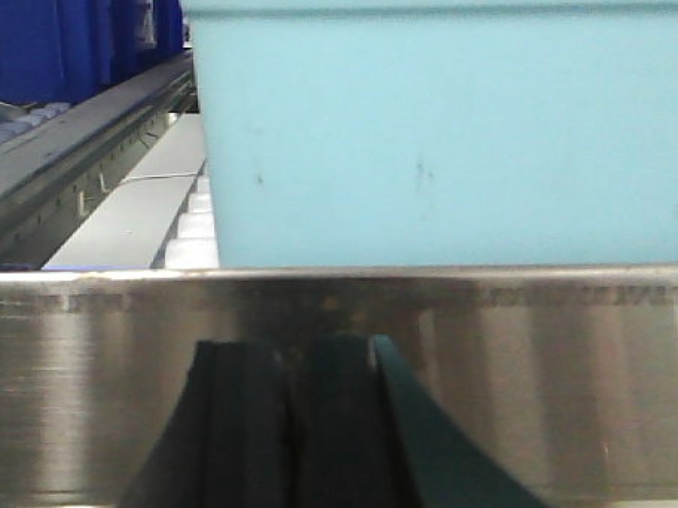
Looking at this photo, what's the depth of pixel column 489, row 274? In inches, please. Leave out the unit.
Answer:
9.1
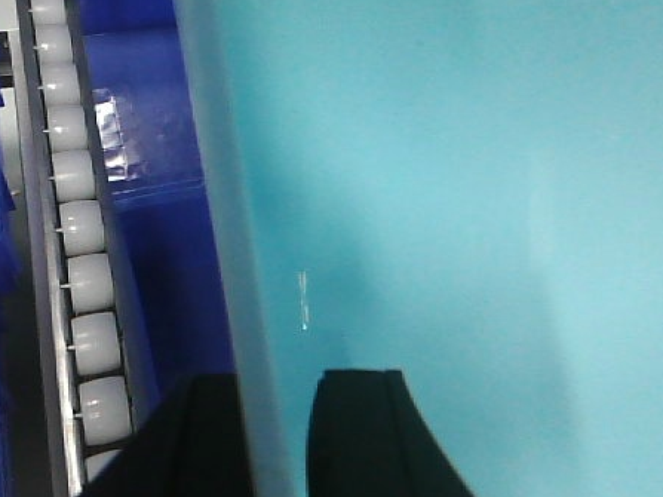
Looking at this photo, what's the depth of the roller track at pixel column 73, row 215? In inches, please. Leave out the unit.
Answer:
17.1
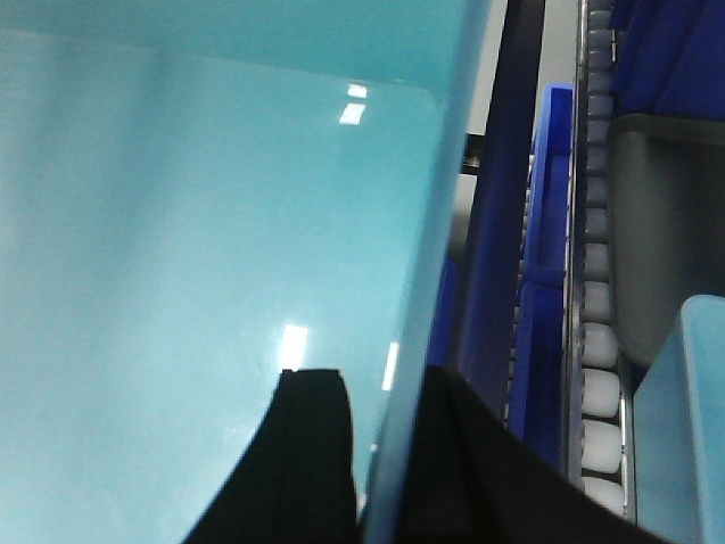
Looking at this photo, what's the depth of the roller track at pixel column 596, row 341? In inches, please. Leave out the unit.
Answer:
16.6
